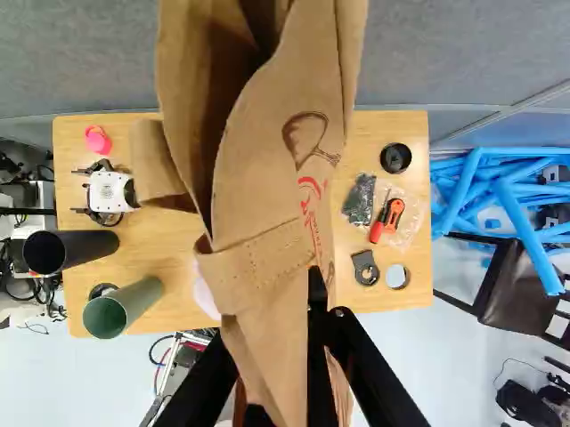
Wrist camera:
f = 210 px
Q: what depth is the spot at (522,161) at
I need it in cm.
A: 125.6 centimeters
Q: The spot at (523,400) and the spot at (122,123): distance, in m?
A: 2.664 meters
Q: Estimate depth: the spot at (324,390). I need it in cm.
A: 8.7 centimeters
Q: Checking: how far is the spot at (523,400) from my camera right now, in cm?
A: 136.4 centimeters
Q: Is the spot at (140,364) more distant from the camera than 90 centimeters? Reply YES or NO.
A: YES
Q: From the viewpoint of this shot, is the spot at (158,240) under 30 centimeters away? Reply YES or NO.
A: NO
